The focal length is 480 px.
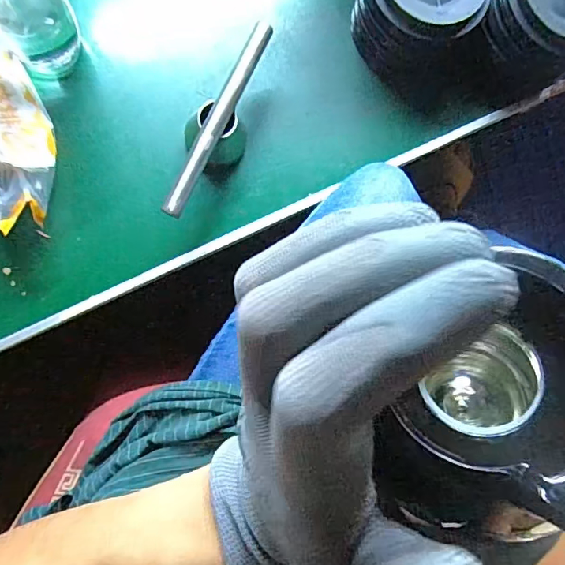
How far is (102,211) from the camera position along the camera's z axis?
488 mm

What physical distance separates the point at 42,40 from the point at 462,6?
401 mm

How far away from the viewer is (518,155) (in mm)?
953

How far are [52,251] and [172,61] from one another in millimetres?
235

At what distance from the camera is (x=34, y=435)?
533mm

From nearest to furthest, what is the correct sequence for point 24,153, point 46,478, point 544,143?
point 24,153 < point 46,478 < point 544,143

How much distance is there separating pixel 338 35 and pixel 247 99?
4.99 inches

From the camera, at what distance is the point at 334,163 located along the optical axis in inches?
20.48

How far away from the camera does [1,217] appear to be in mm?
417

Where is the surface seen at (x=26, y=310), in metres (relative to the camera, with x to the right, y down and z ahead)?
(-0.255, 0.028, 0.475)

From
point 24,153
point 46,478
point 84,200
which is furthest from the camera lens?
point 46,478

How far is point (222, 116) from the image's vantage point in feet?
1.44

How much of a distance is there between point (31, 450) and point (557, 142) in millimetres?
1031

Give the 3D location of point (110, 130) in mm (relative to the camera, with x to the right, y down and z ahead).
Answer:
(-178, -158, 494)

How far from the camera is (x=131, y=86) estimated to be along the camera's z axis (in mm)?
498

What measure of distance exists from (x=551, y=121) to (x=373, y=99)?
23.21 inches

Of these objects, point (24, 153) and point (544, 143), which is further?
point (544, 143)

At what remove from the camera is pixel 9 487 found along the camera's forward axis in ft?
1.68

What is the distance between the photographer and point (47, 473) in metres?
0.54

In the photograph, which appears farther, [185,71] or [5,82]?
[185,71]

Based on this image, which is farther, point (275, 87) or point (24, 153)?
point (275, 87)

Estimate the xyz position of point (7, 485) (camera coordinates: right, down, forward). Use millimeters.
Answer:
(-295, 218, 511)

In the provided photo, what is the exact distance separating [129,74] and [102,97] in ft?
0.12
